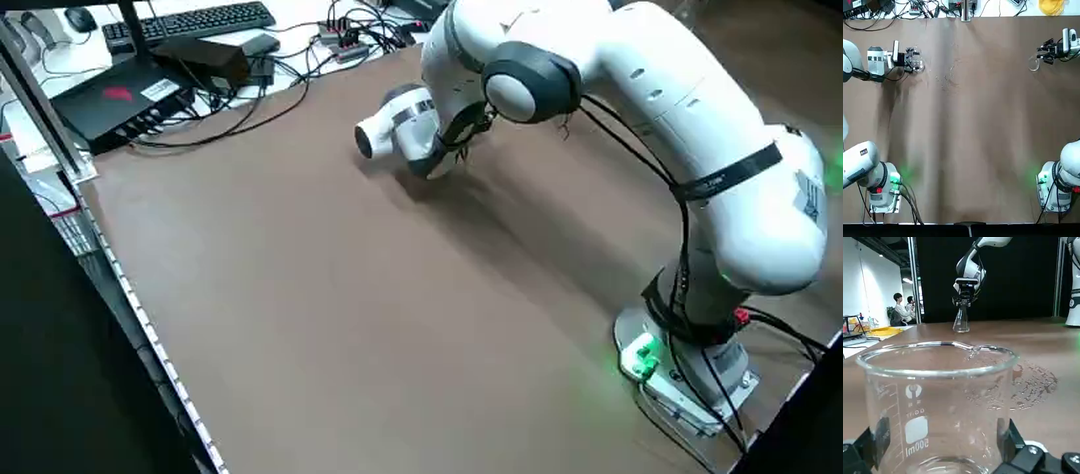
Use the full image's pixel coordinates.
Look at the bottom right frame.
Please verify whether the lens is less than 20 in from the point at <1056, 448>.
(1) No (2) Yes

(2) Yes

Quick check: how far is the point at <1025, 335> from the point at <1056, 448>?
(1) 18 in (2) 38 in (3) 55 in (4) 26 in

(4) 26 in

Is the gap between the camera and the point at <897, 336> smaller than 90 in?
(1) Yes (2) No

(1) Yes

What distance is the point at <1066, 385> from the camera at?
(1) 13 in (2) 9 in (3) 31 in (4) 20 in

(1) 13 in

Tell me the distance between the camera and the point at <1025, 335>.
(1) 20 in (2) 32 in

(2) 32 in

Any idea how far the point at <897, 336> is from the point at <1017, 275>?
(1) 172 in (2) 342 in (3) 43 in (4) 86 in

(3) 43 in

How far off is the point at <942, 438> from whoever took this picture?
(1) 3 in (2) 9 in (3) 5 in (4) 1 in

(3) 5 in

